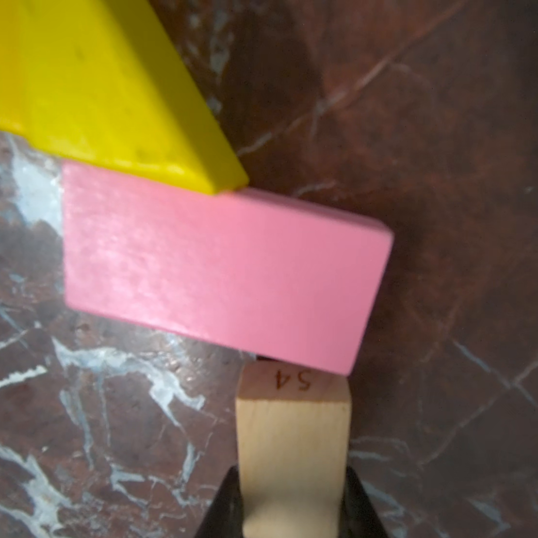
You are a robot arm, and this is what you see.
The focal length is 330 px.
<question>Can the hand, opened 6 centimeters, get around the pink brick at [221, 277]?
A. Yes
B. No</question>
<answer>A</answer>
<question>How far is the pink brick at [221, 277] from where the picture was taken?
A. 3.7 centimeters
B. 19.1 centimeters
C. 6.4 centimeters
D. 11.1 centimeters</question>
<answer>C</answer>
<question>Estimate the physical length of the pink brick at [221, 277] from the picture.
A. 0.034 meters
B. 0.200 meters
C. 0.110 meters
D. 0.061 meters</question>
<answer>D</answer>
